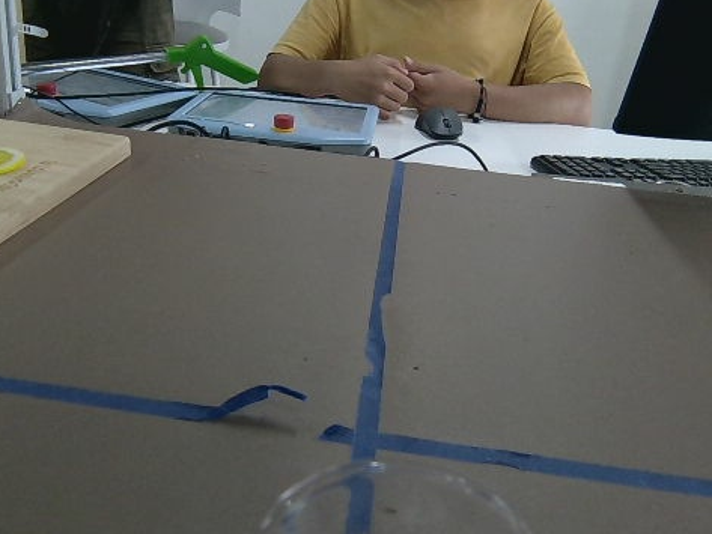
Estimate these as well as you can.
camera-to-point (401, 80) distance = 116.6 cm.
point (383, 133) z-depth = 112.8 cm.
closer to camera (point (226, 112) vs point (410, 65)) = Point (226, 112).
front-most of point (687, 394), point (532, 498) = Point (532, 498).
